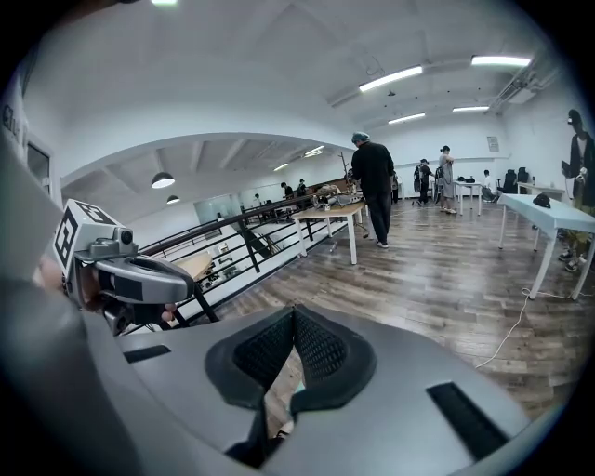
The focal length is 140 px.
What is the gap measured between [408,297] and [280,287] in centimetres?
143.5

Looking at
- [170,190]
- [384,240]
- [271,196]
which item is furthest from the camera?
[271,196]

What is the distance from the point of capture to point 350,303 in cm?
121.8

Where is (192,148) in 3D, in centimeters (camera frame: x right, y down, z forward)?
(-345.9, -297.2, 371.9)

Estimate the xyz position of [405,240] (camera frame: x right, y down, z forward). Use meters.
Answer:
(1.913, 0.085, 2.050)

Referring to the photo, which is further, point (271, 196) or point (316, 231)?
point (271, 196)

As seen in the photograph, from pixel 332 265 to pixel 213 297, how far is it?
172.9 centimetres

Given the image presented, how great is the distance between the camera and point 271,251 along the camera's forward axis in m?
2.867

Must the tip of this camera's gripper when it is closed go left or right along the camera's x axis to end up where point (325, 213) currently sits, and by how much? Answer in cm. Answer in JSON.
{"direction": "right", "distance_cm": 43.4}

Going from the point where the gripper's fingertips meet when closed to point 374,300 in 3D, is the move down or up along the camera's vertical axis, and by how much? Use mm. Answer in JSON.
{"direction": "down", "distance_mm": 569}

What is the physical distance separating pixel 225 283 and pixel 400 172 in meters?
7.467

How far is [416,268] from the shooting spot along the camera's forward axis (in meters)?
1.354

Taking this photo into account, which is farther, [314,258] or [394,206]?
[394,206]

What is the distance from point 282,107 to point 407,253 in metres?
3.314

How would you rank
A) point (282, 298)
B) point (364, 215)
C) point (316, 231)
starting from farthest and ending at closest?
point (364, 215) → point (316, 231) → point (282, 298)

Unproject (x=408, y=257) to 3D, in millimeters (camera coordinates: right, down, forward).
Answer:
(1542, 306, 1586)

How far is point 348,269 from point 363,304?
2.141ft

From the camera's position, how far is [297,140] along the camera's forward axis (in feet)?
8.537

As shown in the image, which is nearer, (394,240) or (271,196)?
(394,240)

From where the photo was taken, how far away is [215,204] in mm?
6186

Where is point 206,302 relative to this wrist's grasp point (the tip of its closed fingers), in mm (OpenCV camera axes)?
(-841, 599, 1052)

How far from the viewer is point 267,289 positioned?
1.761 m

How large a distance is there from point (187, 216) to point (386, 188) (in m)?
7.355

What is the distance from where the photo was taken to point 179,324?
120.4 centimetres

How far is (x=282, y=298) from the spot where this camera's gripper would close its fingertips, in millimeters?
1578

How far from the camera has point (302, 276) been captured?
1.889 metres

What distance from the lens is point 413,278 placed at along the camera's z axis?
4.043ft
